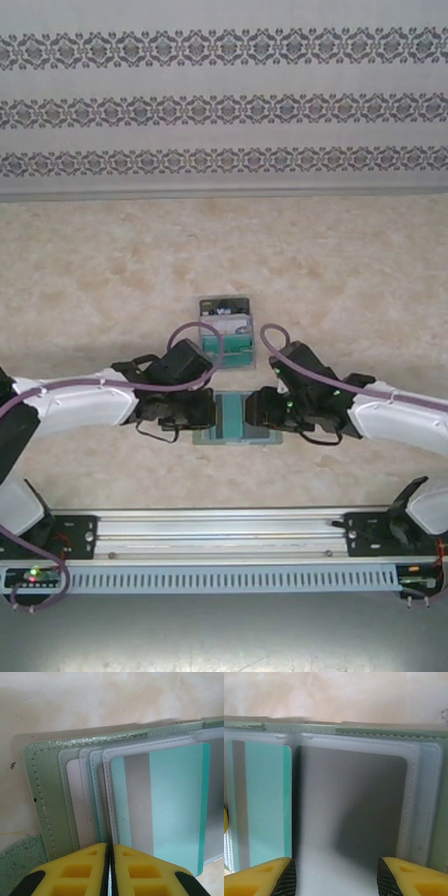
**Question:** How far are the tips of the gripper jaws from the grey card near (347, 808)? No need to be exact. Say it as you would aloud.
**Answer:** three centimetres

